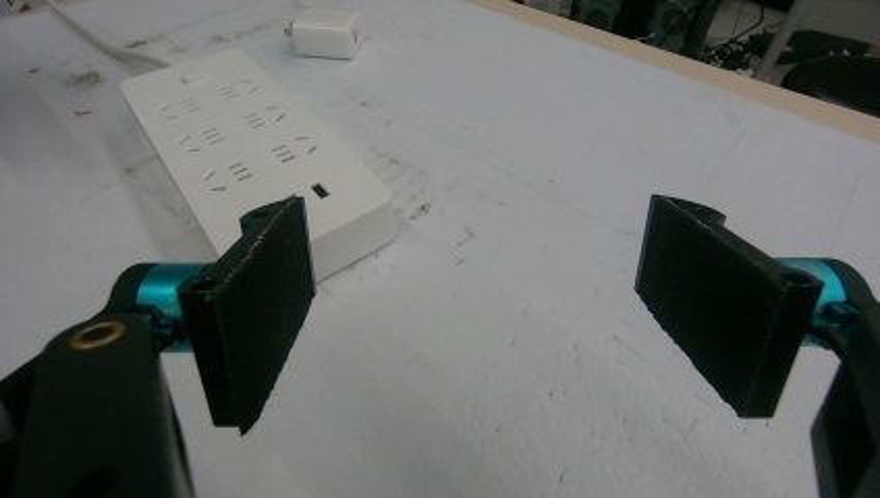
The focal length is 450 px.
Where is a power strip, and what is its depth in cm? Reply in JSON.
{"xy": [252, 152], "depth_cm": 25.2}
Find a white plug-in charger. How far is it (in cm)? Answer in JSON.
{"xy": [324, 32], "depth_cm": 37.2}
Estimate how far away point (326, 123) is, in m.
0.33
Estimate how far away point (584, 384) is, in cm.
19.3
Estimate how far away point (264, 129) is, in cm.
26.8
